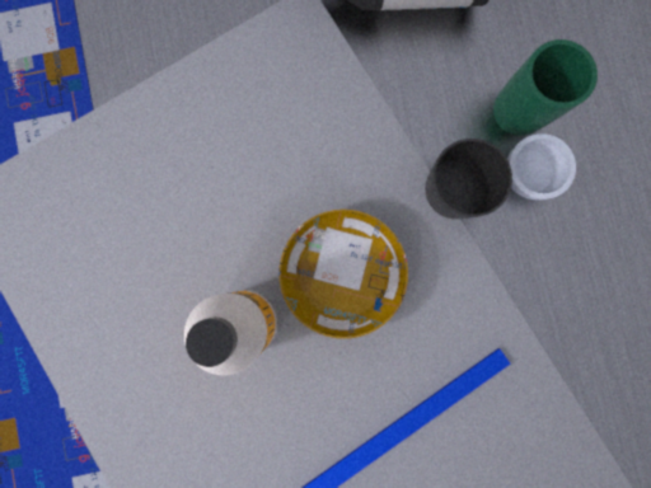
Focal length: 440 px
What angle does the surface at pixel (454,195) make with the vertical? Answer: 90°
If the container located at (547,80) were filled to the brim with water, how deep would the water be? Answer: 67mm
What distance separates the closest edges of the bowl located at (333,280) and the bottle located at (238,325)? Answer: 14mm
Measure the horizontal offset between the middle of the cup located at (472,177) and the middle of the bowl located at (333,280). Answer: 132mm
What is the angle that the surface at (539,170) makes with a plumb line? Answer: 90°
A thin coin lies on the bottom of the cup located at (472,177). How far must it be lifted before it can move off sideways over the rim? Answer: 45mm
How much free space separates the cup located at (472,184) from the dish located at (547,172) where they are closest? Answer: 13mm
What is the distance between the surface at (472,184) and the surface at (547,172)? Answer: 73mm
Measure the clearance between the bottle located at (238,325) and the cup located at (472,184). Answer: 168mm
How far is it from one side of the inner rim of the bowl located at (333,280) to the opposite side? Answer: 108mm
